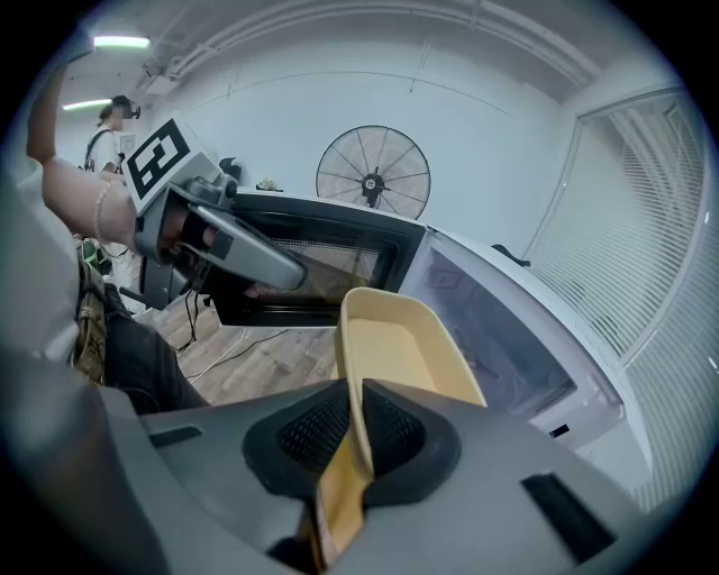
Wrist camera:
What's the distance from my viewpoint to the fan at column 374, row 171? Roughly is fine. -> 97 cm
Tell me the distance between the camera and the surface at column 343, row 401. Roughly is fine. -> 9 cm
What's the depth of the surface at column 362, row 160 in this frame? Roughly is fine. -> 95 cm
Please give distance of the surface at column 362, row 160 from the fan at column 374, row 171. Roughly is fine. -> 11 cm
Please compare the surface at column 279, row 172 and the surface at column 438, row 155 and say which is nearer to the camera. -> the surface at column 438, row 155
